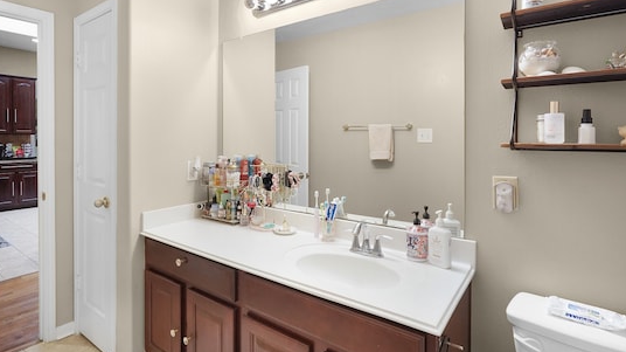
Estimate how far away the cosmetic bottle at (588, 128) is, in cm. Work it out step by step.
Edges: (586, 108), (586, 144)
Physical size ≈ 11.5 cm
Apparent size = 144 − 108 = 36 px
Focal length ≈ 360 px
Depth = focal length × physical size / apparent size = 360 × 11.5 / 36 = 115.0 cm
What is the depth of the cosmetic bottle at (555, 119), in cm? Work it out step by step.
Edges: (554, 100), (554, 144)
Physical size ≈ 14.3 cm
Apparent size = 144 − 100 = 44 px
Depth = focal length × physical size / apparent size = 360 × 14.3 / 44 = 117.0 cm
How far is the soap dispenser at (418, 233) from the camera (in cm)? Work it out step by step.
Edges: (417, 211), (417, 260)
Physical size ≈ 20.3 cm
Apparent size = 260 − 211 = 49 px
Depth = focal length × physical size / apparent size = 360 × 20.3 / 49 = 149.1 cm
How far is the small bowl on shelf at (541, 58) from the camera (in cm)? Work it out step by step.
Edges: (518, 58), (560, 58)
Physical size ≈ 14.5 cm
Apparent size = 560 − 518 = 42 px
Depth = focal length × physical size / apparent size = 360 × 14.5 / 42 = 124.3 cm
